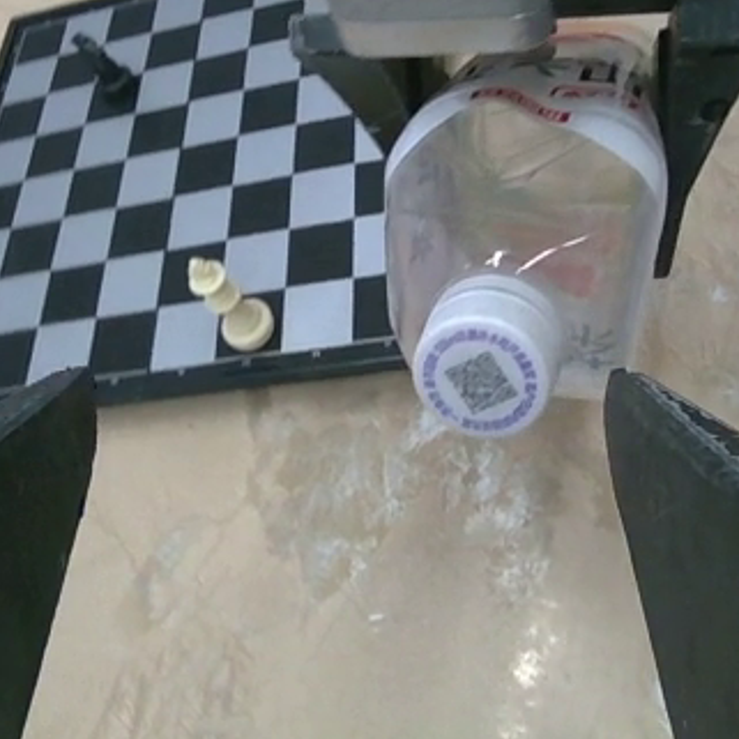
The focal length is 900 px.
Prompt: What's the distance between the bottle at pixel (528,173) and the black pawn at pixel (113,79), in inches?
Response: Around 16.1 in, point to point.

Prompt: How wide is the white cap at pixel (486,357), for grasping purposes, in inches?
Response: I'd estimate 1.1 in.

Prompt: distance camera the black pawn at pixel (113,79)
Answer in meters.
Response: Roughly 0.560 m from the viewpoint.

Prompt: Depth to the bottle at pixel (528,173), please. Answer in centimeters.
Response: Estimated at 22.1 cm.

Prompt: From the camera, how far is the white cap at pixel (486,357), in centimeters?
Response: Somewhere near 18.2 cm.

